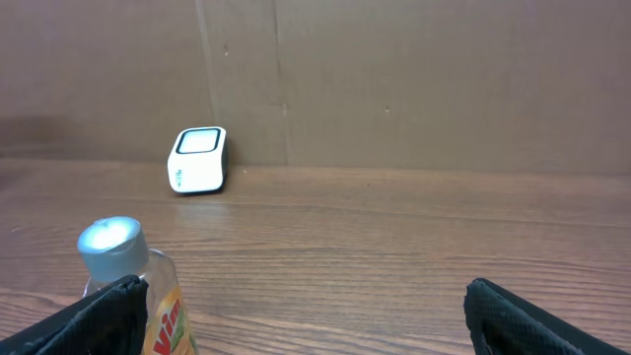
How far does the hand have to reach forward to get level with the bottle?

6.3 cm.

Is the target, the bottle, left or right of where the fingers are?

Left.

